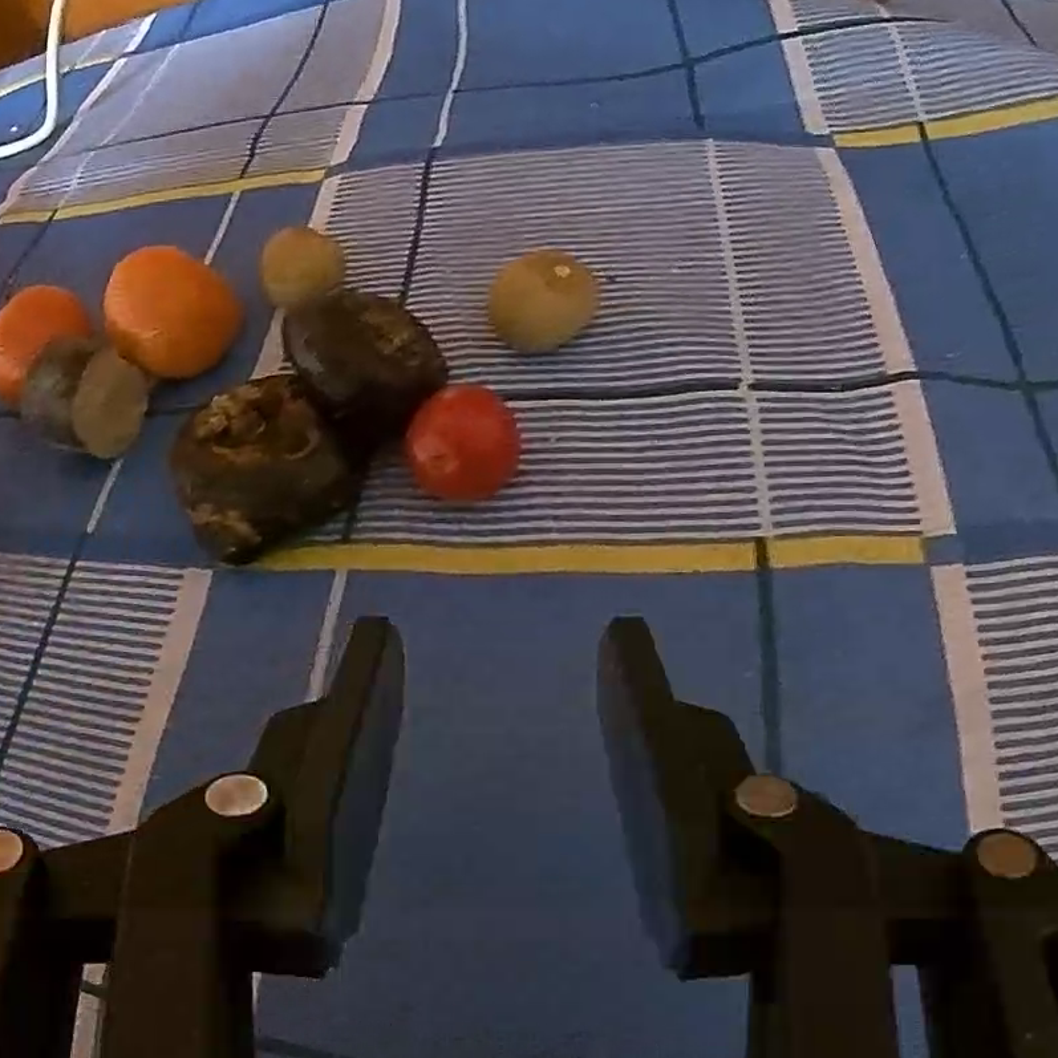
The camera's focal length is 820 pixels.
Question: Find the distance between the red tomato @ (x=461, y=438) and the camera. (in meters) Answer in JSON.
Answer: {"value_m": 0.176}

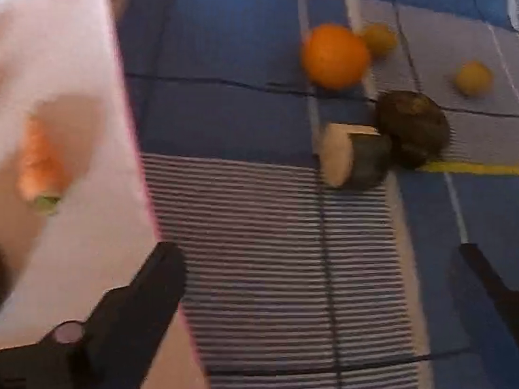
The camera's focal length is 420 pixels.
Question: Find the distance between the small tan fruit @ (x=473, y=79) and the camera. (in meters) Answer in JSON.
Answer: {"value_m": 0.277}

